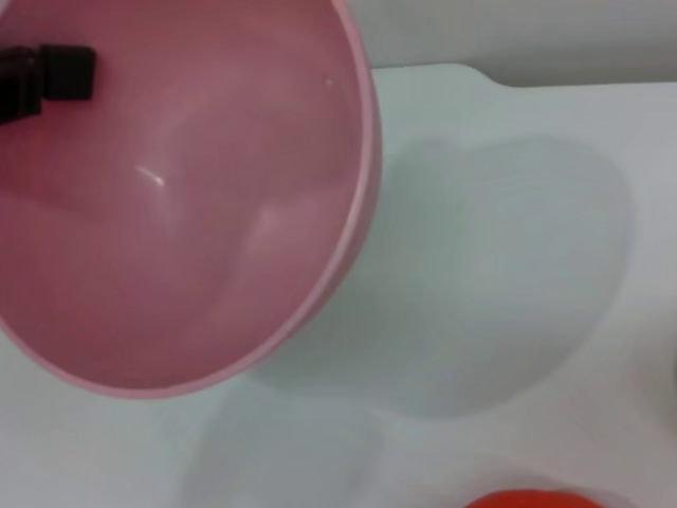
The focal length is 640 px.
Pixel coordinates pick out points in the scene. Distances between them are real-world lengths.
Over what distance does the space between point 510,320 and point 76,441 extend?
257mm

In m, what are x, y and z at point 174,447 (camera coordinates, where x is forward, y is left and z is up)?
(0.331, 0.088, -0.098)

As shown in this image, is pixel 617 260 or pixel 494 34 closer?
pixel 617 260

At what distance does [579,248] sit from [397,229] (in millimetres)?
97

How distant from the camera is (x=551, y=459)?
0.235m

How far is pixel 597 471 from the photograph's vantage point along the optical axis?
0.226 meters

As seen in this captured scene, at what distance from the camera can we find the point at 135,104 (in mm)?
247

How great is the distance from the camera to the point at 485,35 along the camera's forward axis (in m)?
0.374

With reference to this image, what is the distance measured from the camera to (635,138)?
0.302 metres

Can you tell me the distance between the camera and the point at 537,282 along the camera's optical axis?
0.924ft

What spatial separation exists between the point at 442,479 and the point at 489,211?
0.436 feet

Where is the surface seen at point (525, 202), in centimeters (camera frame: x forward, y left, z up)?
(31.1, -8.7, 2.6)

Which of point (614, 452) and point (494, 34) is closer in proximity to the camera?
point (614, 452)

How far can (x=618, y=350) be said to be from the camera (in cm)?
24.7

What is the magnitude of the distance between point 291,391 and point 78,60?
6.84 inches

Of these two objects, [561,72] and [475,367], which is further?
[561,72]

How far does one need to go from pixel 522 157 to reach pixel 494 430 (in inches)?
5.72

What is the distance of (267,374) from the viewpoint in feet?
1.076

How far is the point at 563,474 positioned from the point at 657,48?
22.5 centimetres

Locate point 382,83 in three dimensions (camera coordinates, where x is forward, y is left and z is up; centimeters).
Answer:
(43.0, -2.5, 11.6)

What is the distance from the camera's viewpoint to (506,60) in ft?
1.262
